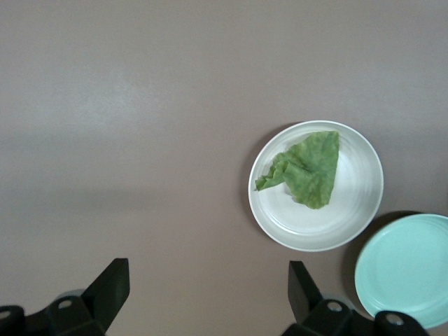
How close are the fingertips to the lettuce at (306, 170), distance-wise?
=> 10.8 inches.
